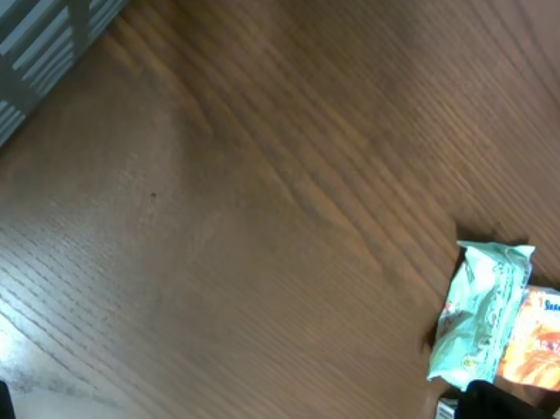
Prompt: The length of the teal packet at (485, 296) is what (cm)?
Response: Approximately 10.9 centimetres.

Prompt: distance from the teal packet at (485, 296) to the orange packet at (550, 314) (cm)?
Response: Approximately 6.4 centimetres.

